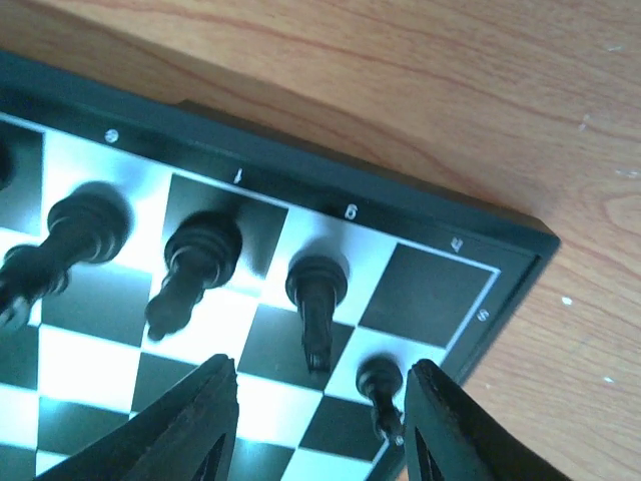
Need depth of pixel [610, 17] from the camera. 0.100 m or so.
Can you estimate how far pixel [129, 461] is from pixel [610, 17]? 0.140 m
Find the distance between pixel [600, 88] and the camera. Looks like 0.107 m.
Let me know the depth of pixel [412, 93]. It's roughly 0.108 m from the lens.
